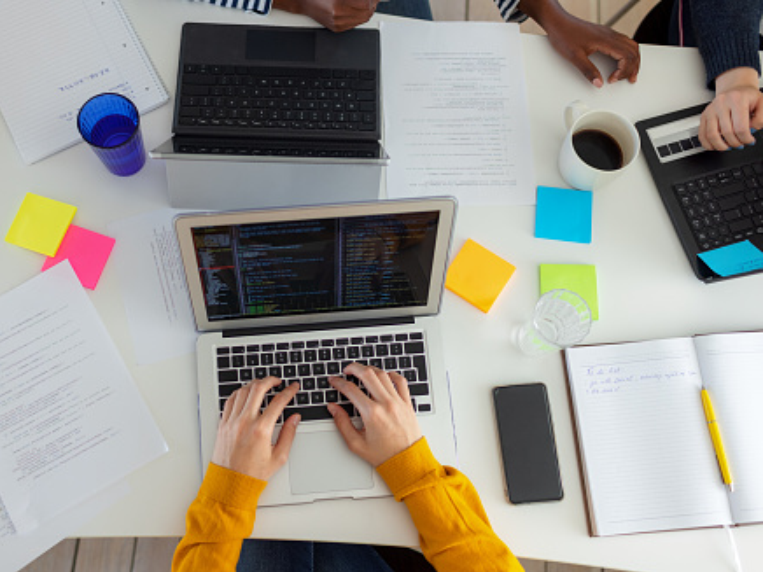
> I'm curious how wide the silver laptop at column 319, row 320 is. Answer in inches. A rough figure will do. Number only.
14
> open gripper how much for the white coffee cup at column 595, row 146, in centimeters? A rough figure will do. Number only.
9
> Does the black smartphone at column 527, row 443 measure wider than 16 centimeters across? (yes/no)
no
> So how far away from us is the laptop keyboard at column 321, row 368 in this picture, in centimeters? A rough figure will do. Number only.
104
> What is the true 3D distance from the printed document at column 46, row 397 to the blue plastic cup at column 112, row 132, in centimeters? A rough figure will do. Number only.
37
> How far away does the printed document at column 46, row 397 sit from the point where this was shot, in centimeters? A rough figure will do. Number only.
104
